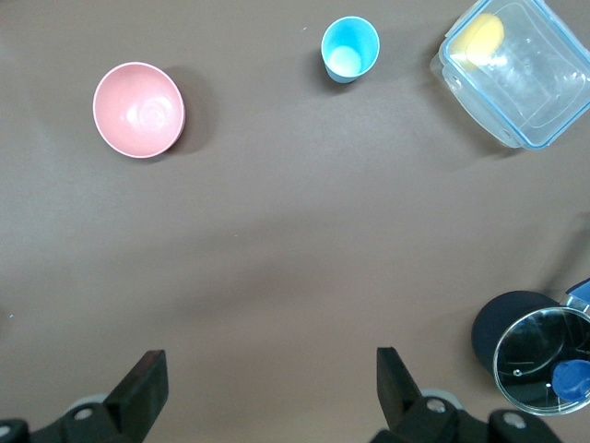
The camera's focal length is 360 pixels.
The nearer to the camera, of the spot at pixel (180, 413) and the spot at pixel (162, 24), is the spot at pixel (162, 24).
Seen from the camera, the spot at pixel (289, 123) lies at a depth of 22.2 in.
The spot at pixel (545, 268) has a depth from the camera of 23.0 in.
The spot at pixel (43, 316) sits 24.9 in from the camera.
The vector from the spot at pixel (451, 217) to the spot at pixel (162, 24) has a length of 21.6 in.
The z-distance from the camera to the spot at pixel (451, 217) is 22.7 in.
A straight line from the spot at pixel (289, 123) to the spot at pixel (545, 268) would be 19.0 in long.
